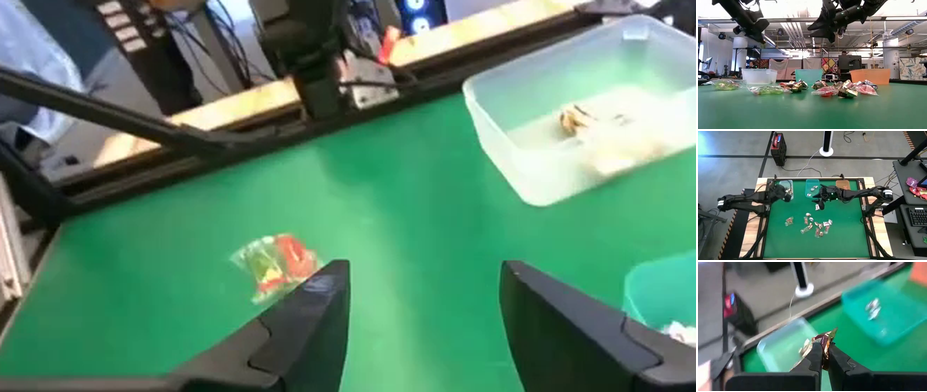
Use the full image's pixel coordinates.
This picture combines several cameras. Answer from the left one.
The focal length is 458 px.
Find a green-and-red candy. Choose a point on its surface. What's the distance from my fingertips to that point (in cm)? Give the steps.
Where the fingertips would meet: pixel (438, 287), depth ~ 10.9 cm
Green-and-red candy: pixel (273, 265), depth ~ 38.8 cm
Ahead = object depth - fingertip depth = 38.8 - 10.9 = 27.9 cm
Right of the fingertips ~ -11.3 cm
Down from the fingertips ~ 2.9 cm
Total distance = sqrt(ahead**2 + right**2 + down**2) = sqrt(27.9**2 + (-11.3)**2 + 2.9**2) = 30.2 cm
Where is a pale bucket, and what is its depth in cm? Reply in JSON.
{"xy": [599, 104], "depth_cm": 43.9}
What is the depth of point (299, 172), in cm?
49.3
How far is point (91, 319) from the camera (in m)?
0.417
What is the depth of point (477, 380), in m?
0.287
